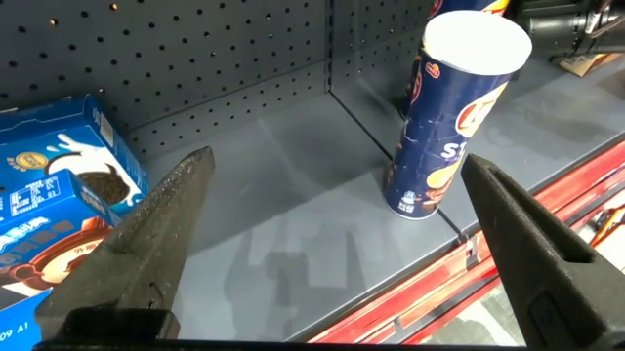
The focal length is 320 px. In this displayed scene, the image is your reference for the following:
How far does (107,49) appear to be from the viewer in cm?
34.4

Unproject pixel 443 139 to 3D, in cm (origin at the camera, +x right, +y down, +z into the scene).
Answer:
(11.8, -3.5, 28.7)

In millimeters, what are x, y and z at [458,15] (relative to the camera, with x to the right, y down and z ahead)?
(123, -138, 267)

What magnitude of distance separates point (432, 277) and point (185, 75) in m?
0.383

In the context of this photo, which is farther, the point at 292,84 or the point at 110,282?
the point at 292,84

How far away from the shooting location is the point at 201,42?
1.272 ft

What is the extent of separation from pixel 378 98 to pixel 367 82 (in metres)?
0.042

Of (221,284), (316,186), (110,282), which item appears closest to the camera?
(110,282)

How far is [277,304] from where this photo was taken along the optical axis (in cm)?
32.1

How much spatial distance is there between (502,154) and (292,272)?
328 mm

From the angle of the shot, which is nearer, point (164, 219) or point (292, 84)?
point (164, 219)

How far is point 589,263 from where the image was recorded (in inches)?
3.01

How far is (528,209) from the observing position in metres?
0.095

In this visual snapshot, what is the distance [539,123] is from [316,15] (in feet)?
1.200

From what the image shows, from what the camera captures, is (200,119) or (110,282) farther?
(200,119)

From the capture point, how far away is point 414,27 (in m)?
0.543

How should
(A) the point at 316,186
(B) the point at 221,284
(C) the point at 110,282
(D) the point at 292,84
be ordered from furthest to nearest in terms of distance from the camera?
(D) the point at 292,84 → (A) the point at 316,186 → (B) the point at 221,284 → (C) the point at 110,282

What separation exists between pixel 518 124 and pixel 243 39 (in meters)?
0.413

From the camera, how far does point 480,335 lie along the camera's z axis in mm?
1071

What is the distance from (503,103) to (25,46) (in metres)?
0.613

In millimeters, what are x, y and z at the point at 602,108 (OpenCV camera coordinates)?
(451, -109, 492)

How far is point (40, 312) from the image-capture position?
6.2 cm

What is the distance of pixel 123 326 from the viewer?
0.208ft
